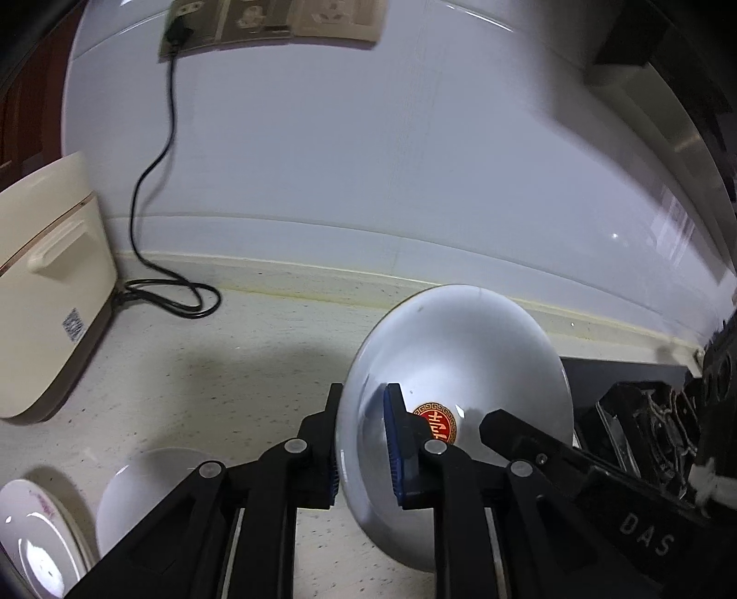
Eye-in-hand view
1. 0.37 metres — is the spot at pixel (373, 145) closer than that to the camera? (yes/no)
yes
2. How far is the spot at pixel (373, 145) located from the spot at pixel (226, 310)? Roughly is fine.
0.24 metres
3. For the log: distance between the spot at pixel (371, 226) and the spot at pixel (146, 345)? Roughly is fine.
0.28 metres
